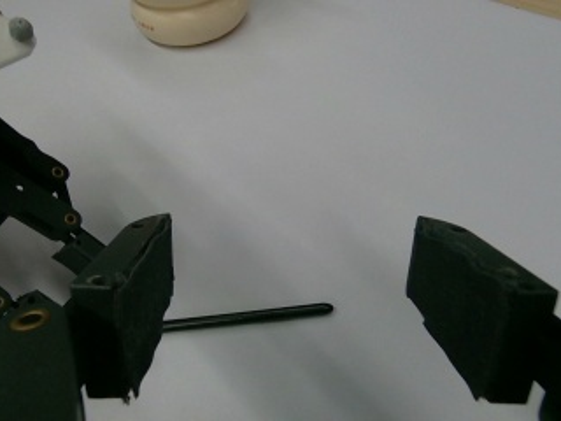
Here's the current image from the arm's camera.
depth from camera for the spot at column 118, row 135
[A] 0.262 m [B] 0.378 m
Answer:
[A]
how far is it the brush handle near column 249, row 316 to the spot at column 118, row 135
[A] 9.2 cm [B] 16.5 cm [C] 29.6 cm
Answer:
[B]
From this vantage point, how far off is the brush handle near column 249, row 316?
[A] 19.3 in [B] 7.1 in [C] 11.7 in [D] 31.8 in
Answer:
[B]
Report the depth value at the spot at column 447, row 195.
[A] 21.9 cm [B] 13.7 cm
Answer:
[A]
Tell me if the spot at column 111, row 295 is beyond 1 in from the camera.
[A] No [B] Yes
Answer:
[B]
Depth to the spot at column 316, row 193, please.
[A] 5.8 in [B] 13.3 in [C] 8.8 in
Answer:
[C]
